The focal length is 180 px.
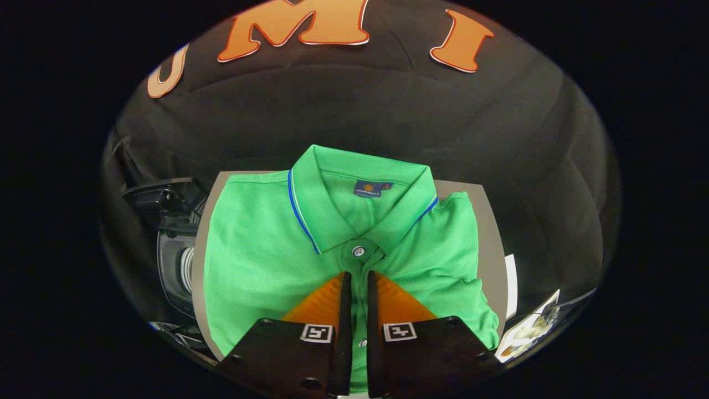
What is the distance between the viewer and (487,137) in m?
0.519

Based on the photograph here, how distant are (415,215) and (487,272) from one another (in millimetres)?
138

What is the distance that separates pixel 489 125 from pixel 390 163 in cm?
60.4

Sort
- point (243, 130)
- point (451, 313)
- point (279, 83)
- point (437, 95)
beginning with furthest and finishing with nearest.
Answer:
point (243, 130) → point (437, 95) → point (279, 83) → point (451, 313)

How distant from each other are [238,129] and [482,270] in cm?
72.2

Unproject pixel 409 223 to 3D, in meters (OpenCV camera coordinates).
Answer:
(0.045, 0.021, 0.158)

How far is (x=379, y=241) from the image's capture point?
0.148 m

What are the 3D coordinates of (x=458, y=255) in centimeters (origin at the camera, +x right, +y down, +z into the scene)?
(9.3, 5.6, 14.1)

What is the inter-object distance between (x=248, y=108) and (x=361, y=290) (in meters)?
0.577

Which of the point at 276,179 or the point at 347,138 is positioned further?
the point at 347,138

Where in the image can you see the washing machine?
[173,260]

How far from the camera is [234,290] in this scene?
10.4cm

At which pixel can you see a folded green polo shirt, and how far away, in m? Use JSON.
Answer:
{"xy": [260, 260], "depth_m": 0.125}

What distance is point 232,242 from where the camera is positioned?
0.414 feet

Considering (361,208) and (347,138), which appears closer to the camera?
(361,208)

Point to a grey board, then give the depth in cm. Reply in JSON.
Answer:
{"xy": [492, 249], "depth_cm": 18.1}

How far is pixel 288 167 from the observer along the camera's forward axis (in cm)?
65.3

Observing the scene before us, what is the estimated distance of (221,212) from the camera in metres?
0.140

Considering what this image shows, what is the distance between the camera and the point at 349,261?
5.44 inches

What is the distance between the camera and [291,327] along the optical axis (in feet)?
0.182
